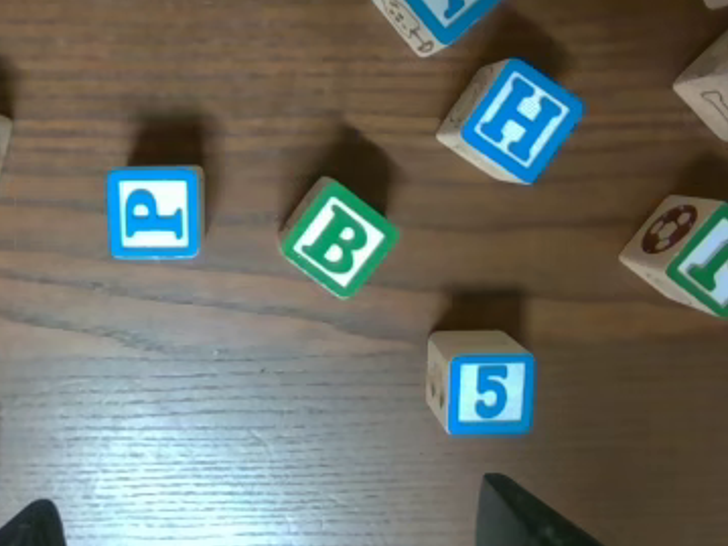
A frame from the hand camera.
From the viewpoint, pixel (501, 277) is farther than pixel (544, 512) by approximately 7 inches.
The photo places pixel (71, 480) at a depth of 10 inches.
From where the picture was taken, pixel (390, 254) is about 10 inches away.
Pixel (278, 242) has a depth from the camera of 10 inches.
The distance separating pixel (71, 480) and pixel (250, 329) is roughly 4 inches.
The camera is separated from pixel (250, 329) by 10 inches.
